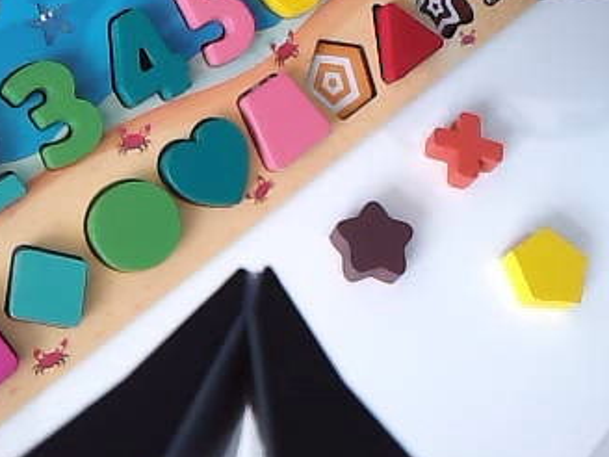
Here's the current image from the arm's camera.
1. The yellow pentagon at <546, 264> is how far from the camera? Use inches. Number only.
14.5
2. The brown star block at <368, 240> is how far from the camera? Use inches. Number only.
13.7
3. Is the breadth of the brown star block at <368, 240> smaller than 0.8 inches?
Nope
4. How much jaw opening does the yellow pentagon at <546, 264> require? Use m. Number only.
0.036
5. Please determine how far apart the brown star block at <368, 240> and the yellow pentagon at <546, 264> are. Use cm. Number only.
8.3
